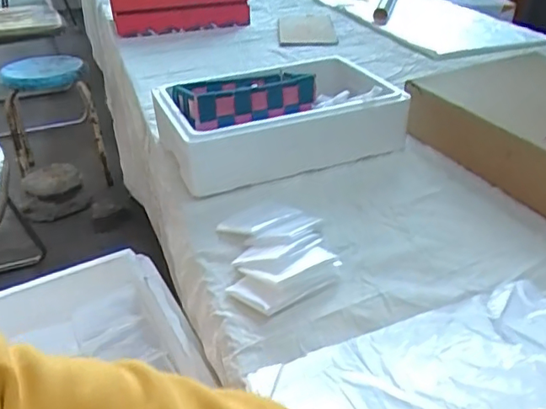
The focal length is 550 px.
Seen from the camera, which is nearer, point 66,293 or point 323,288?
point 323,288

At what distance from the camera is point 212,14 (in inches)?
51.62

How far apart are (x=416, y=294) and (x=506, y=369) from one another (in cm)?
10.7

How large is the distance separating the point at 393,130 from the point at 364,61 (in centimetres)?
35.7

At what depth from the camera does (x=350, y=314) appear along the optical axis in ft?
1.711

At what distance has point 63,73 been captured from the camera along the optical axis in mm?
1674

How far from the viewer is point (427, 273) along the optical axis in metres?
0.571

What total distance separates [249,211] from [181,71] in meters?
0.532

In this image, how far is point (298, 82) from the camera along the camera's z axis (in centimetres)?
76.0

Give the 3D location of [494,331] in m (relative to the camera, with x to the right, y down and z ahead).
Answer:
(0.199, 0.115, 0.496)

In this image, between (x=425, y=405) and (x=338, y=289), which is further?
(x=338, y=289)

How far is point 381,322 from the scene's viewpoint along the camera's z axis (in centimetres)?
51.2

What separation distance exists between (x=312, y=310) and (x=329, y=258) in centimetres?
6.4

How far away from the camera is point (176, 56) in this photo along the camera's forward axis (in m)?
1.185

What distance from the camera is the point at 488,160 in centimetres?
70.1

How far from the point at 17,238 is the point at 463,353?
1405 millimetres

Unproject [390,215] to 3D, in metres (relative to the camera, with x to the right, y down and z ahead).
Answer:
(0.141, 0.014, 0.659)

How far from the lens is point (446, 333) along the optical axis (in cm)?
49.6

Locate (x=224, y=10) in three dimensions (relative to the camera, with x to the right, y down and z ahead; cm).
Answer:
(-11.5, -46.3, 131.3)

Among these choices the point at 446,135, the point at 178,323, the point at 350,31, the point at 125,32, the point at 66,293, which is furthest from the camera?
the point at 125,32

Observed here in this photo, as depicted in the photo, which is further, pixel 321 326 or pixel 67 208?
pixel 67 208

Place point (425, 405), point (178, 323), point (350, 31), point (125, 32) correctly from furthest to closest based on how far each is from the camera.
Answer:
point (125, 32) → point (350, 31) → point (178, 323) → point (425, 405)

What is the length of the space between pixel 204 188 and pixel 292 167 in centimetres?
12.1
